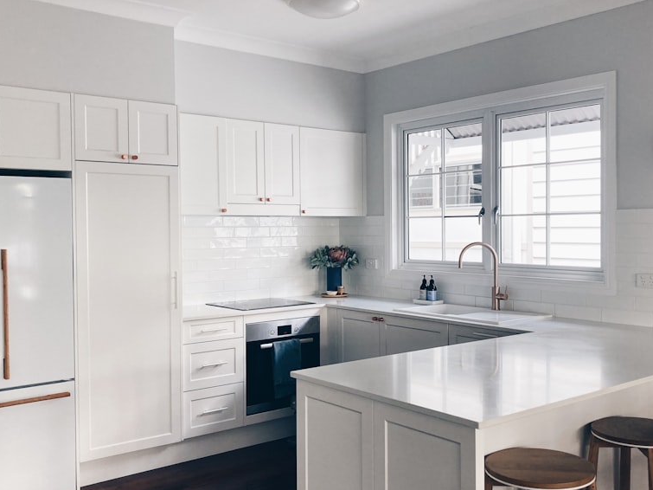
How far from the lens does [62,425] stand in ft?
12.5

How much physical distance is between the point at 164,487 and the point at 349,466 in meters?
1.94

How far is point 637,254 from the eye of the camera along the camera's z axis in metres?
3.71

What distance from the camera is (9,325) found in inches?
144

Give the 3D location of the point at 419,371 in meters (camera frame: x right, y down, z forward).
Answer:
(0.36, 0.49, 2.62)

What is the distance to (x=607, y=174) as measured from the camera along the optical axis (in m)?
3.84

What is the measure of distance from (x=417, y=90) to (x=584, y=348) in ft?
8.63

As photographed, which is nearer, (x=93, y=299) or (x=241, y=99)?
(x=93, y=299)

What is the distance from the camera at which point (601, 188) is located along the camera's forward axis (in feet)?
12.9

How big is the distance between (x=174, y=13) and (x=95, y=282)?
5.51ft

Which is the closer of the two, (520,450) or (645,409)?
(520,450)

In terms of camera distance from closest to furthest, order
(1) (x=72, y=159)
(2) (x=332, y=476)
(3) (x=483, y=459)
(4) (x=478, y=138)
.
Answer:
(3) (x=483, y=459), (2) (x=332, y=476), (1) (x=72, y=159), (4) (x=478, y=138)

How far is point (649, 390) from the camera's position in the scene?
9.86 ft

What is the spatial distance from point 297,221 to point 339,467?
3.19 m

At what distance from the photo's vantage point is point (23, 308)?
12.2 feet

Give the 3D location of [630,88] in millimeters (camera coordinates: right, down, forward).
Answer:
(1679, -864, 3738)

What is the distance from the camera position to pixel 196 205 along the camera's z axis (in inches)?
182

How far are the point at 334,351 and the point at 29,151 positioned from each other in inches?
94.7

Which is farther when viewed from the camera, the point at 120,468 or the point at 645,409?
the point at 120,468

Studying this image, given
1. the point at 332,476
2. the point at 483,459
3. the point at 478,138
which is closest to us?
the point at 483,459

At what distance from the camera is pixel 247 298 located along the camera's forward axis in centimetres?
520

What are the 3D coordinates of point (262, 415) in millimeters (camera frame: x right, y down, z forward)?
(-430, 1148, 4656)

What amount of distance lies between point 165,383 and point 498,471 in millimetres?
2593
